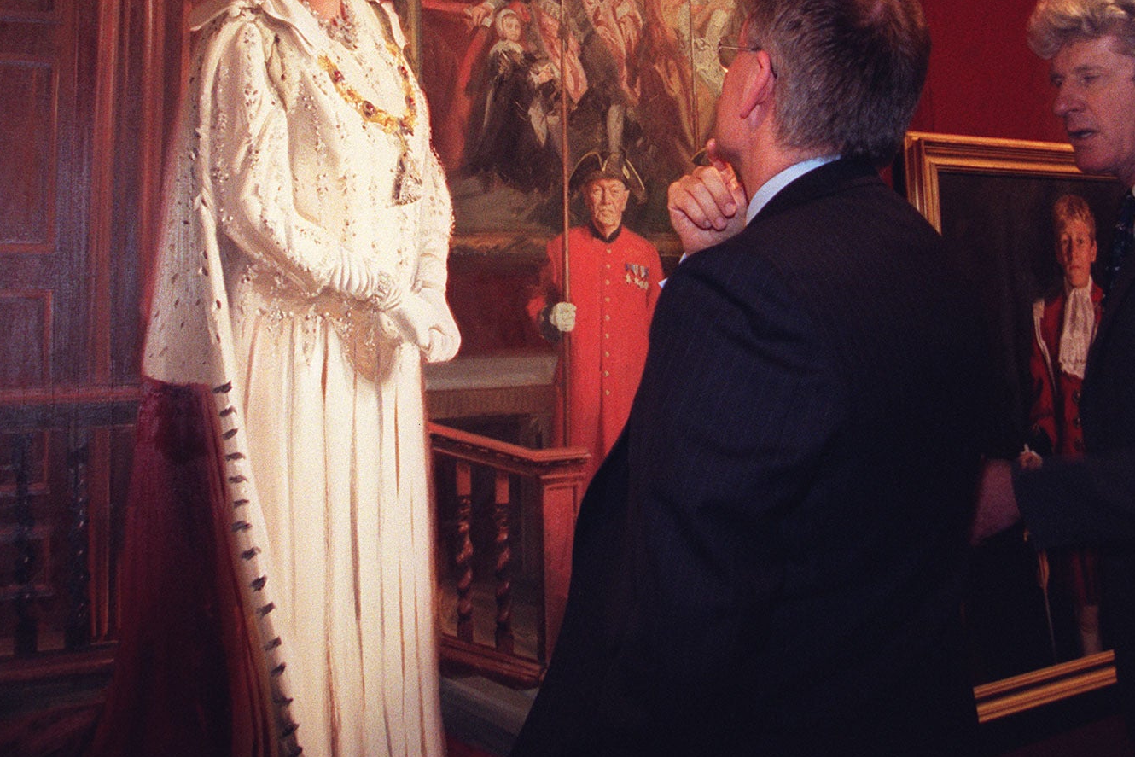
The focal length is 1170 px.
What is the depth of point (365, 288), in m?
1.26
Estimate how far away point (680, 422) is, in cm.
94.6
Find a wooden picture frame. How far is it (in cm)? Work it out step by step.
Position in the image: (1009, 282)
Edge pixels: (999, 142), (1033, 704)
Apparent size = √((1033 − 999)² + (704 − 142)²) = 563 px
True size ≈ 88.0 cm
Distance from the camera = focal length × true size / apparent size = 1170 × 88.0 / 563 = 182.9 cm
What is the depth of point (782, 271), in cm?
95.7
